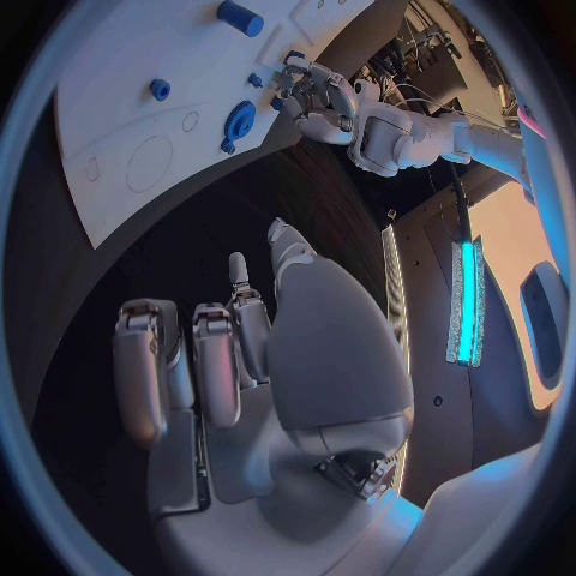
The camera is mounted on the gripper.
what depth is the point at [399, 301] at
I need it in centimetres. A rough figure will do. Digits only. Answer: 152
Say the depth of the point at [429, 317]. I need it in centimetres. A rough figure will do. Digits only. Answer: 114
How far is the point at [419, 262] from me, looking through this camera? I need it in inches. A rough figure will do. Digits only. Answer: 62
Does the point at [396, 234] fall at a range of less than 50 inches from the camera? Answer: no
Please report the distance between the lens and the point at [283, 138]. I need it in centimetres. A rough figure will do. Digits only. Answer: 48
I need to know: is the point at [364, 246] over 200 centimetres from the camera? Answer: no
